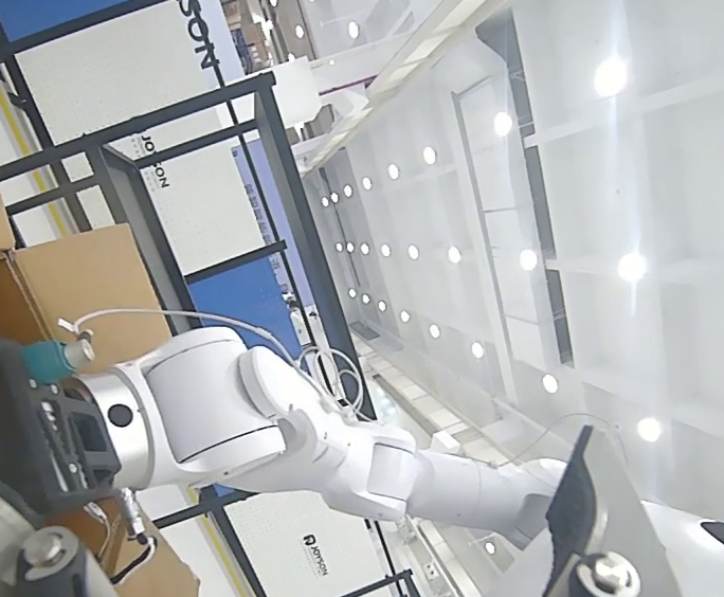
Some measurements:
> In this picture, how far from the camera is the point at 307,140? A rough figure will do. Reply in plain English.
8.2 meters or so.
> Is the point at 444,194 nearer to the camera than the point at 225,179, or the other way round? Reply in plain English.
Closer: the point at 225,179
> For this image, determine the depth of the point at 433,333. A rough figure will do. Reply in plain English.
7.9 meters or so.
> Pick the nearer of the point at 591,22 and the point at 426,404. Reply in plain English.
Should be the point at 591,22.
